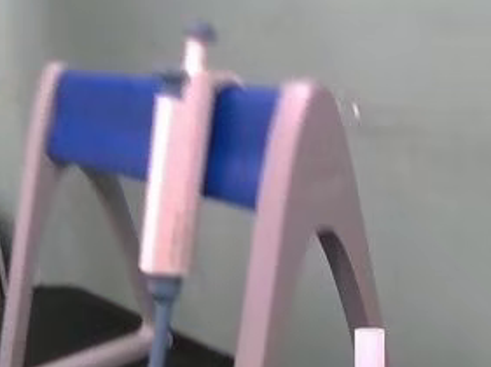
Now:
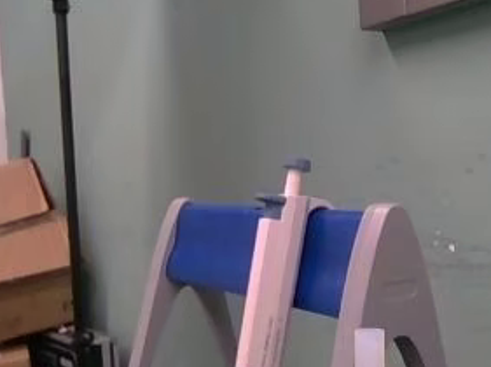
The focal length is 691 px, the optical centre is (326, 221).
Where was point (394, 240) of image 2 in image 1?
[316, 127]
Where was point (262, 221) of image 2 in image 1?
[162, 100]
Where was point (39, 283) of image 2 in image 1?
out of view
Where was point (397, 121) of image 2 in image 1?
out of view
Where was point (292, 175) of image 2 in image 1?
[194, 46]
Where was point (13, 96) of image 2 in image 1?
out of view
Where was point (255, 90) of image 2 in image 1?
out of view
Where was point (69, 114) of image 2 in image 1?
out of view
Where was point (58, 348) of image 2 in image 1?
out of view
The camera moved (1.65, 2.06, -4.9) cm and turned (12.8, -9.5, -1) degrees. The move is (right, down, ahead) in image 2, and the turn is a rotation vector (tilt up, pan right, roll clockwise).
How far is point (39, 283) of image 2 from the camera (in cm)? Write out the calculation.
Match in image 1: out of view, so can't triangulate
Estimated depth ≈ 175.8 cm
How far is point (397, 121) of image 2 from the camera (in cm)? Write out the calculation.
Match in image 1: out of view, so can't triangulate
Estimated depth ≈ 91.5 cm
